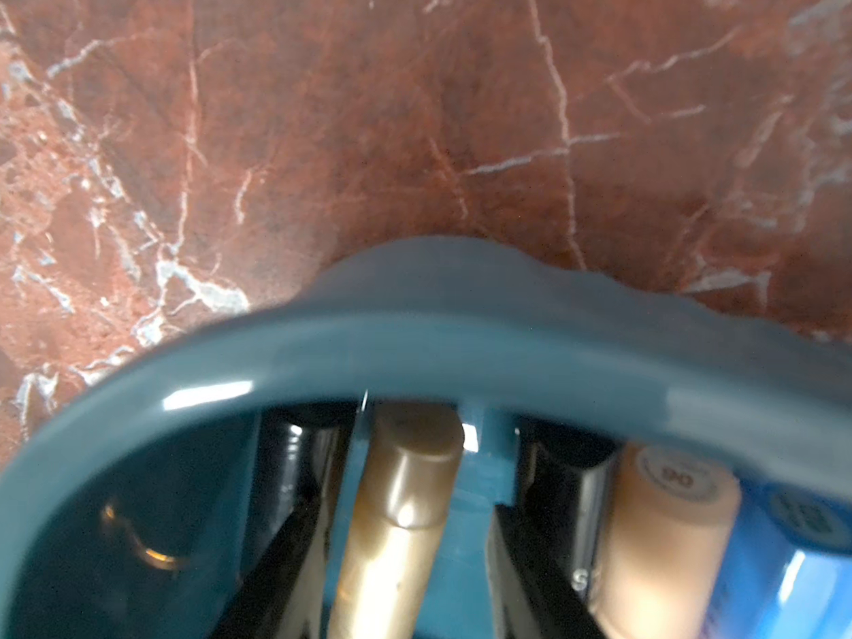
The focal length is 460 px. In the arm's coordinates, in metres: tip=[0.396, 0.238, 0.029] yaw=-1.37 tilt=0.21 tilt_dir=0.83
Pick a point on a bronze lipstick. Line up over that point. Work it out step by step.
Bronze lipstick: at (403, 503)
Where the gripper would land: (406, 523)
Gap right in the picture ≈ -0.001 m
Gap up in the picture ≈ 0.005 m
Picture right, in the arm's axes = (cos(yaw), sin(yaw)) = (cos(-1.37), sin(-1.37)) = (0.199, -0.980)
Picture up, in the arm's axes = (-sin(yaw), cos(yaw)) = (0.980, 0.199)
Move = gap right × picture right + gap up × picture up = -0.001 × (0.199, -0.980) + 0.005 × (0.980, 0.199) = (0.005, 0.002) m
Goal = tip + move = (0.396, 0.238) + (0.005, 0.002) = (0.401, 0.240) m
Distance to move = √(0.005² + 0.002²) = 0.005 m
Lined up before moving (within 0.02 m)? 0.005 < 0.02, so yes
